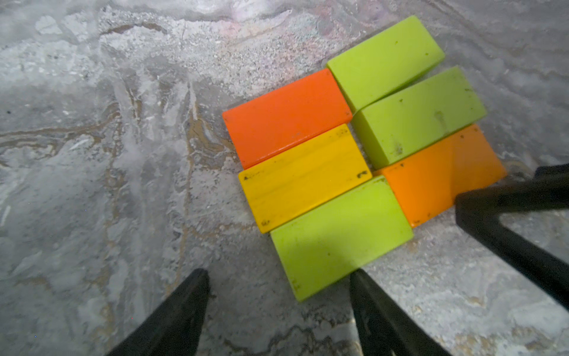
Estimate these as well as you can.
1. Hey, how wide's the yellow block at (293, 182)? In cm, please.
2.7 centimeters
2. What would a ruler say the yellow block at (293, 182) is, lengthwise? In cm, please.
5.5 centimeters
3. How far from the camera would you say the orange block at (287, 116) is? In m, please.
0.095 meters
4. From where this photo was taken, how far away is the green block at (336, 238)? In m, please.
0.086 meters
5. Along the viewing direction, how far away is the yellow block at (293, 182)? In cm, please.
9.0 centimeters
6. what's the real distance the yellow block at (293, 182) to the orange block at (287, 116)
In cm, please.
3.0 centimeters
